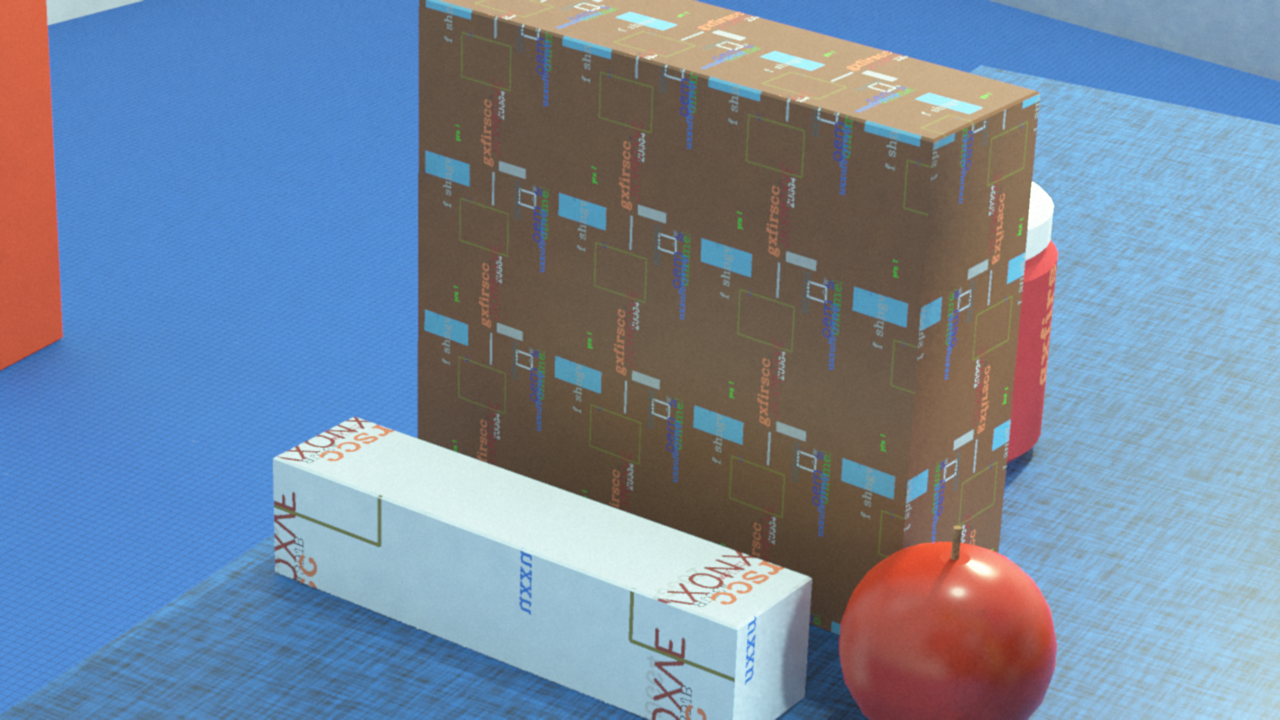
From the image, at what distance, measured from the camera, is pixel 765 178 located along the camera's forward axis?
0.95 metres

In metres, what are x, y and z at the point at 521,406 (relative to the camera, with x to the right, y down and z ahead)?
(-0.041, 0.016, 1.047)

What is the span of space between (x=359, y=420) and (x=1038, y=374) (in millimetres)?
248

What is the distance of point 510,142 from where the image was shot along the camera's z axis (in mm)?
1012

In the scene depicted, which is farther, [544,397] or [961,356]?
[544,397]

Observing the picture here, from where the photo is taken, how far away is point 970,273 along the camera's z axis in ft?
3.10

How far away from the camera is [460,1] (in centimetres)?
101.3

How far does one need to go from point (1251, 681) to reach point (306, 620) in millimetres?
303

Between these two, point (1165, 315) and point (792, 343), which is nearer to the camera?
point (792, 343)

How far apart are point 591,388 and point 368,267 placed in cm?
266.6

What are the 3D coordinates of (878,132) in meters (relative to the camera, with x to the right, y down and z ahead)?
(0.072, -0.068, 0.917)

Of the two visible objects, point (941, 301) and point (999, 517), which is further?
point (999, 517)

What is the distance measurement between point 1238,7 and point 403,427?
1.72 m

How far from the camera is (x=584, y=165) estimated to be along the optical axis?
99.5cm

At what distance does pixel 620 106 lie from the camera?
97.7cm

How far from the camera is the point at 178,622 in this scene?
984mm

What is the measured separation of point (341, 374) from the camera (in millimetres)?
3386
